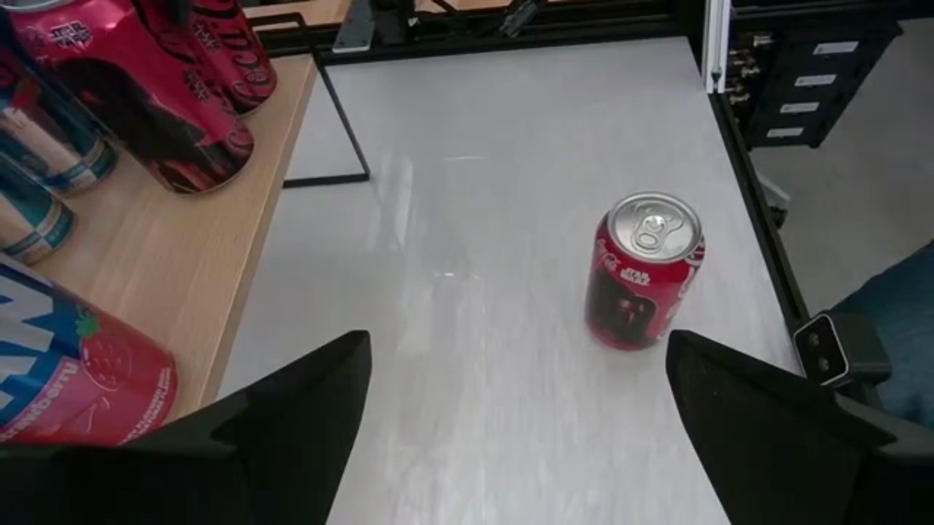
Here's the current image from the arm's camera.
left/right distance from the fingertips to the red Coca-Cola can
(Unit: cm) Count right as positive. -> +9.1
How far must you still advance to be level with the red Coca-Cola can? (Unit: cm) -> 16.1
